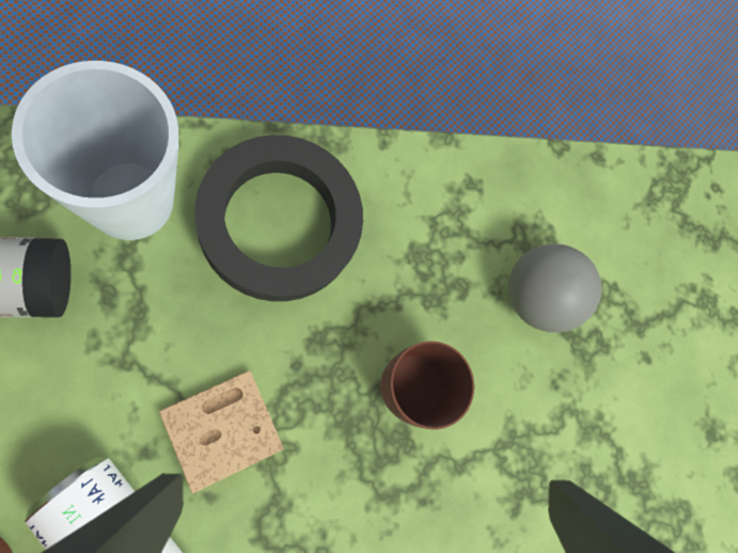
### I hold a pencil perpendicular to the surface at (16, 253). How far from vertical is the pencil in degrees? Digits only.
24

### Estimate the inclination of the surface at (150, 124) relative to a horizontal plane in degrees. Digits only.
84

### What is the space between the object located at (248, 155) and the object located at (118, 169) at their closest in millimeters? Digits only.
14

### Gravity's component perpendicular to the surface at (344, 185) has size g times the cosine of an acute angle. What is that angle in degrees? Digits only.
0

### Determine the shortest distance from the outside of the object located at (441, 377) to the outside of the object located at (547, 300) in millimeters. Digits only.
61

